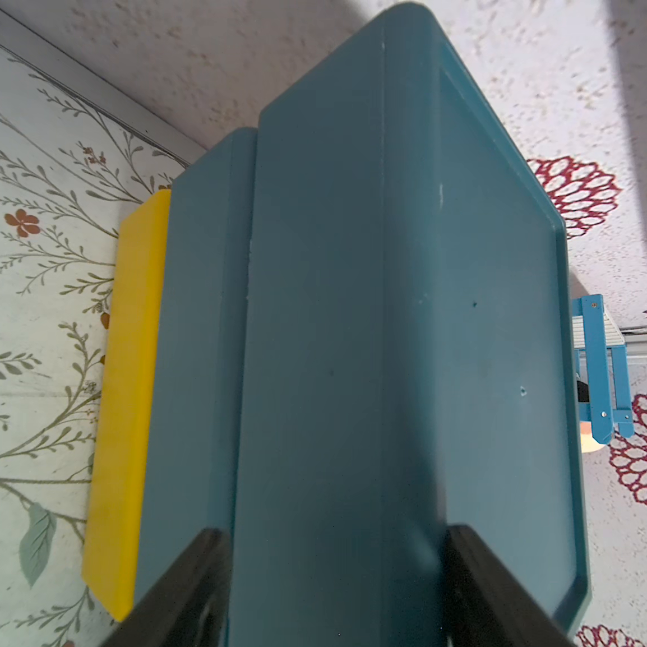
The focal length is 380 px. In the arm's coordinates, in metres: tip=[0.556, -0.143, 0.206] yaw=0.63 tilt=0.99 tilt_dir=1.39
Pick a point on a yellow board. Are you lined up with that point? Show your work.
Yellow board: at (114, 520)
Spot straight below the gripper: (344, 545)
Error right in the picture ≈ -0.008 m
Error up in the picture ≈ -0.021 m (measured in the arm's xy plane; from this camera angle, the point appears above the landing spot)
Picture right, in the arm's axes = (cos(yaw), sin(yaw)) = (cos(0.63), sin(0.63)) = (0.808, 0.589)
Picture up, in the arm's axes = (-sin(yaw), cos(yaw)) = (-0.589, 0.808)
Move = error right * picture right + error up * picture up = -0.008 * (0.808, 0.589) + (-0.021) * (-0.589, 0.808) = (0.006, -0.022) m
Target = tip + move = (0.556, -0.143) + (0.006, -0.022) = (0.562, -0.165) m
Length of the move = sqrt(0.006^2 + (-0.022)^2) = 0.023 m
Lined up (within 0.02 m)? 0.023 >= 0.02, so no
